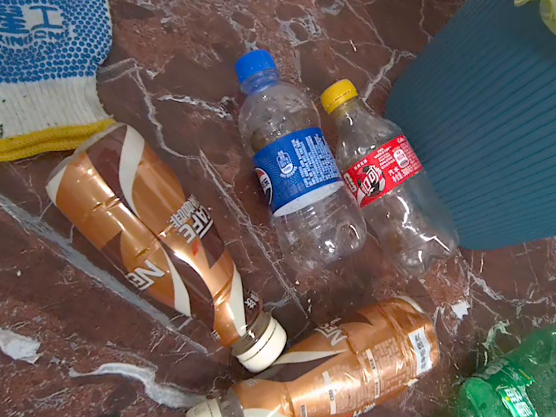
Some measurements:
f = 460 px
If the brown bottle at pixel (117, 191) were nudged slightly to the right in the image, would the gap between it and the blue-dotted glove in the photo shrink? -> No
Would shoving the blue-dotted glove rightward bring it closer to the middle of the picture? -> Yes
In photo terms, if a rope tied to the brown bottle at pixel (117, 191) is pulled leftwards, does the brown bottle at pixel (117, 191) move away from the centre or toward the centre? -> Away from the centre
